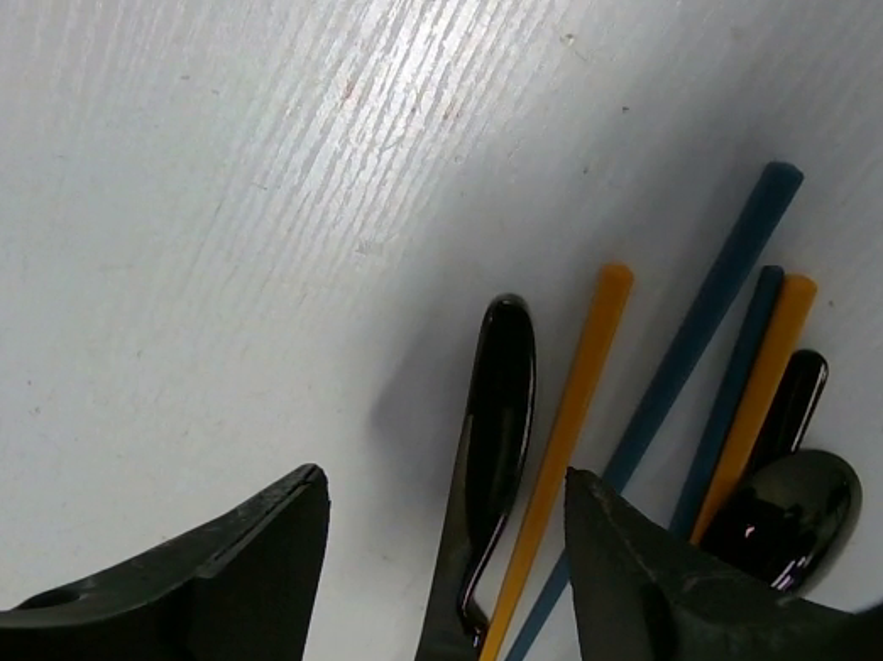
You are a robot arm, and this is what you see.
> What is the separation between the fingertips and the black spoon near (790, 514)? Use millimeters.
approx. 88 mm
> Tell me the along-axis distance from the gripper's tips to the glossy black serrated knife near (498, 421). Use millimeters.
approx. 20 mm
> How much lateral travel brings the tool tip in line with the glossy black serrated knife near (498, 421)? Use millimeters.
right by 13 mm
